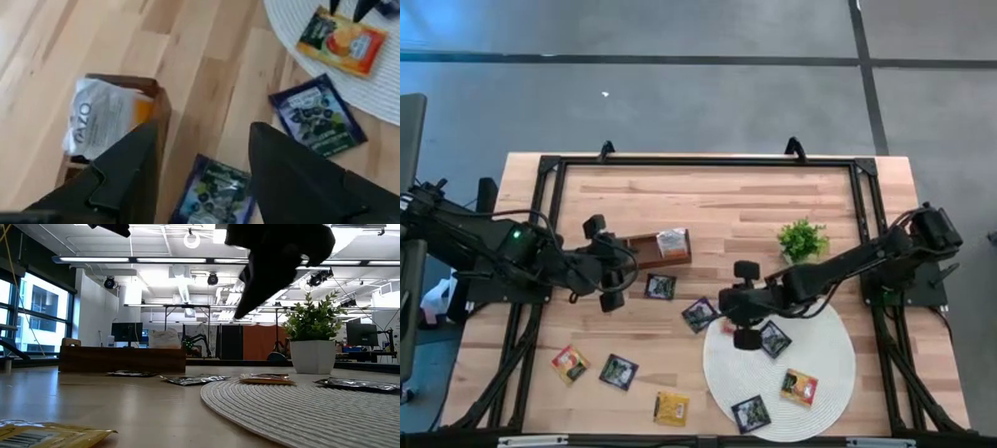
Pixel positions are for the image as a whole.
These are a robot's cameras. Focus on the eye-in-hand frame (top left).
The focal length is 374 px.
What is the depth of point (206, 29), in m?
0.43
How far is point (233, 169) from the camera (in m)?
0.35
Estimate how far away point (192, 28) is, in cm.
43.9
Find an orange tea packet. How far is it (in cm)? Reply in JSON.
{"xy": [344, 44], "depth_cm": 39.5}
